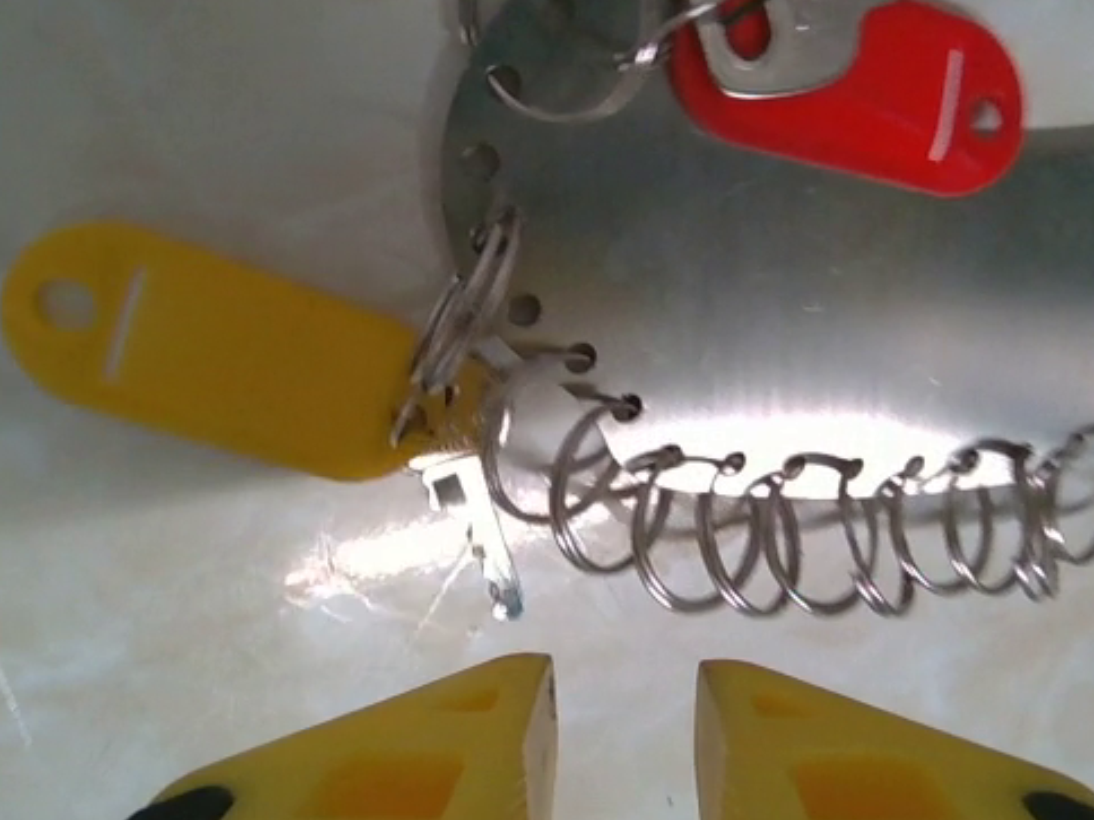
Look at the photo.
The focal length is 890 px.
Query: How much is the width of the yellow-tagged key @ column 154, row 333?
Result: roughly 2.1 centimetres
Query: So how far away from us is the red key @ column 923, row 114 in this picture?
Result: roughly 10.9 centimetres
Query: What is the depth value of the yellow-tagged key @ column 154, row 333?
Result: roughly 9.9 centimetres
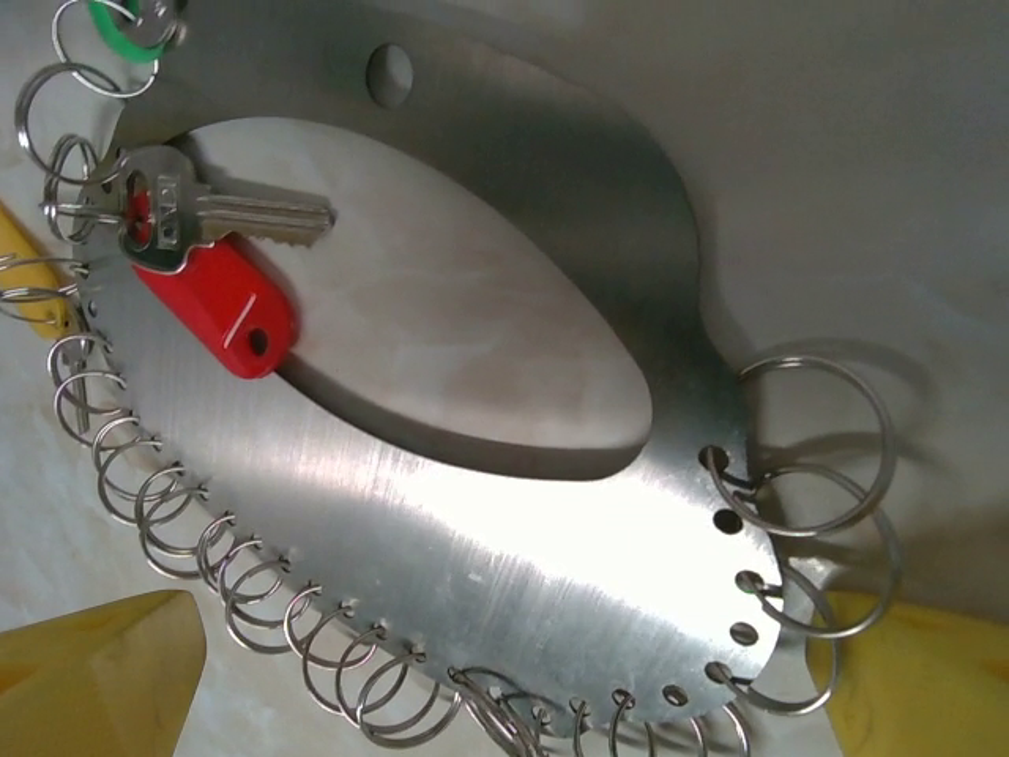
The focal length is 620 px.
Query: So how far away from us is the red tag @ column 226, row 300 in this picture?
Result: roughly 12.2 centimetres
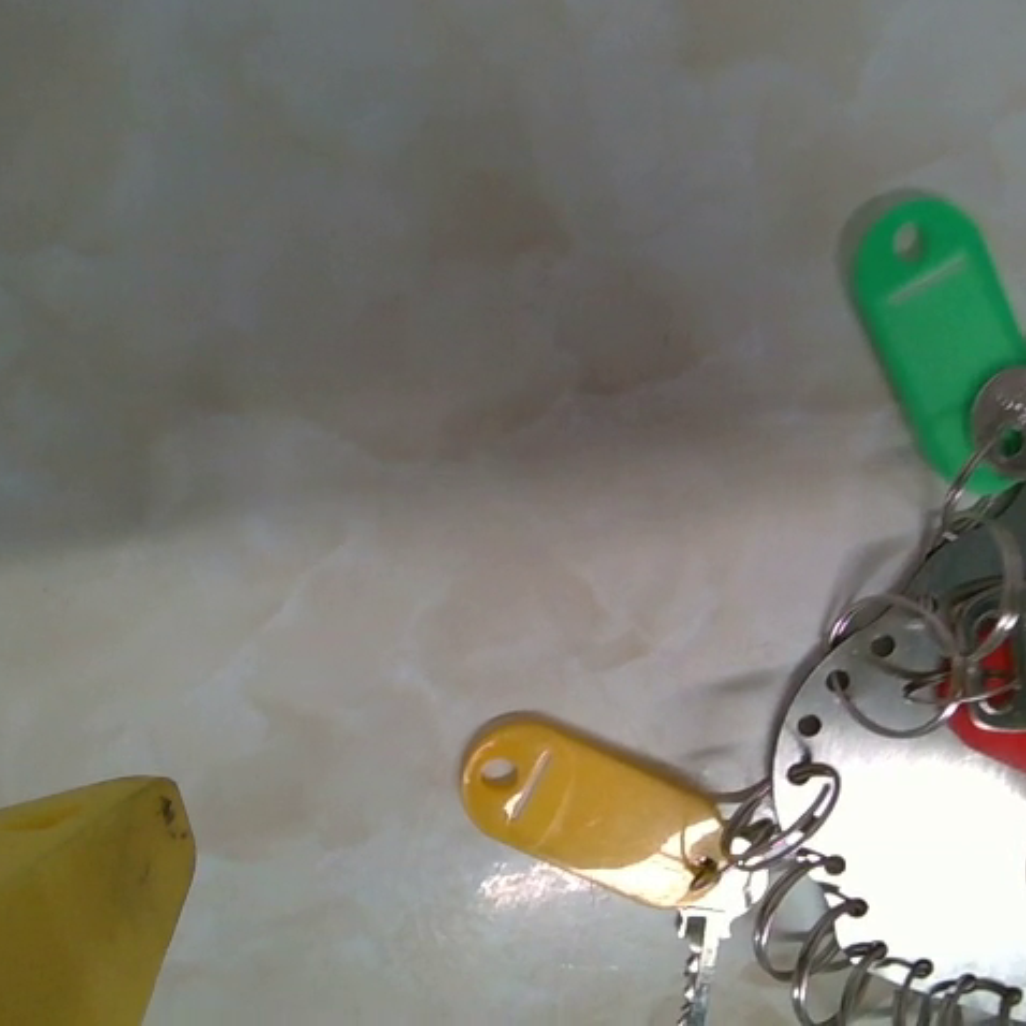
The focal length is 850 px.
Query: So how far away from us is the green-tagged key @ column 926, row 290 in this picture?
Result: roughly 13.2 centimetres
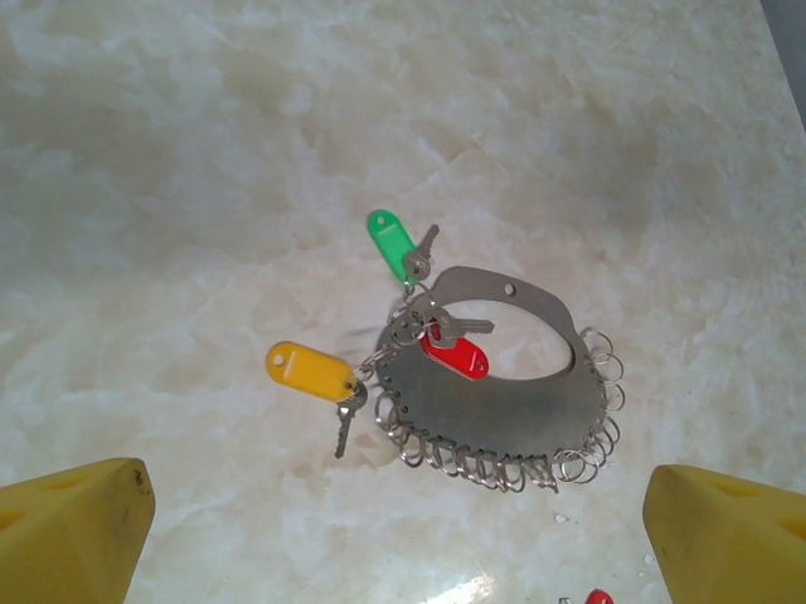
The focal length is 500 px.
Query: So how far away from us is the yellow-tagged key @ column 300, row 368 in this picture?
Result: roughly 26.1 centimetres
